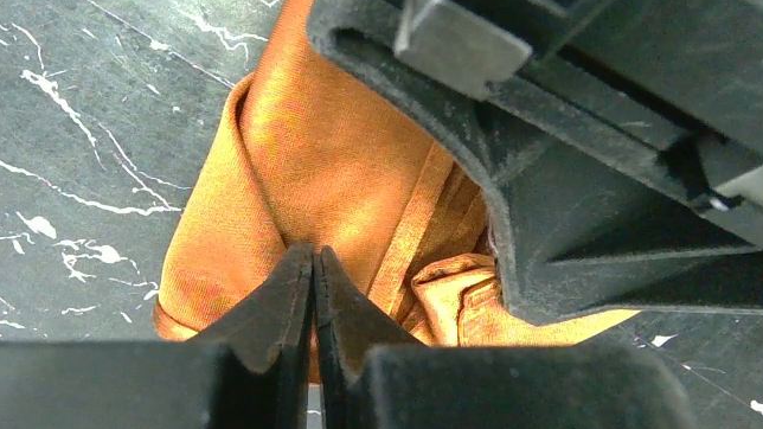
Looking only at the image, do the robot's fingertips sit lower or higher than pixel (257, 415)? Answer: higher
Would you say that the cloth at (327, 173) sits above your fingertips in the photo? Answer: yes
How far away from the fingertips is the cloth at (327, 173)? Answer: approx. 2.3 cm
